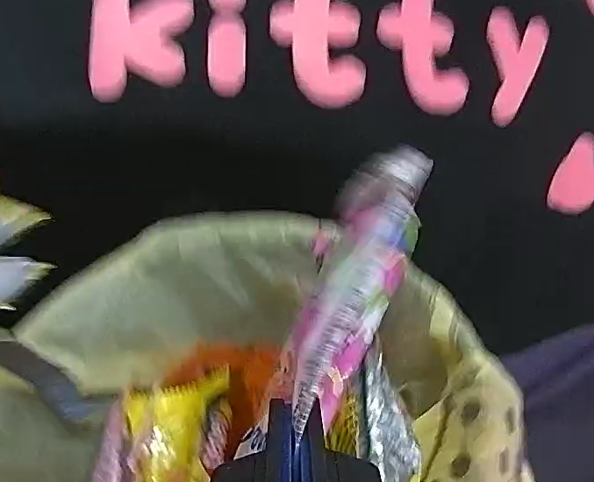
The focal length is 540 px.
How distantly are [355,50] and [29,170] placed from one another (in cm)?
18.5

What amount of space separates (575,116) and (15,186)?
0.37 metres

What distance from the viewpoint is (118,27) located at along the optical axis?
0.840 feet

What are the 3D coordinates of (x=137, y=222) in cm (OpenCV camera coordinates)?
(-8.4, -1.1, 27.8)

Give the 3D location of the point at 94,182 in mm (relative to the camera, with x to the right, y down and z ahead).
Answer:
(-105, -31, 267)

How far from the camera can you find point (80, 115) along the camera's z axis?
255 mm

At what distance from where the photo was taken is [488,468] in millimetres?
149

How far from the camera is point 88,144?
26.0cm

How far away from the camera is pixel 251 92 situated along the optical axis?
0.899ft

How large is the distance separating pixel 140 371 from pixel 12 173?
0.406 feet

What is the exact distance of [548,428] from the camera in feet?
1.48

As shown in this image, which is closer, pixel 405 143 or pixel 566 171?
pixel 405 143

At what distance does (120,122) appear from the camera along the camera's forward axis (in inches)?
10.25

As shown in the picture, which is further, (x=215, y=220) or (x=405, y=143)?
(x=405, y=143)

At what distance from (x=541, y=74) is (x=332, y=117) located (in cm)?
15.7

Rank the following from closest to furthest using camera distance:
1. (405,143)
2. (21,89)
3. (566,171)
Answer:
(21,89)
(405,143)
(566,171)

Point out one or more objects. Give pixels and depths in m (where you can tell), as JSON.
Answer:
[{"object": "black cushion", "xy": [289, 44], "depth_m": 0.274}, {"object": "pink snack packet", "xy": [360, 289]}, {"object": "yellow trash bag", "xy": [474, 394], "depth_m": 0.171}]

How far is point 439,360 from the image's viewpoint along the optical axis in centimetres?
19.0
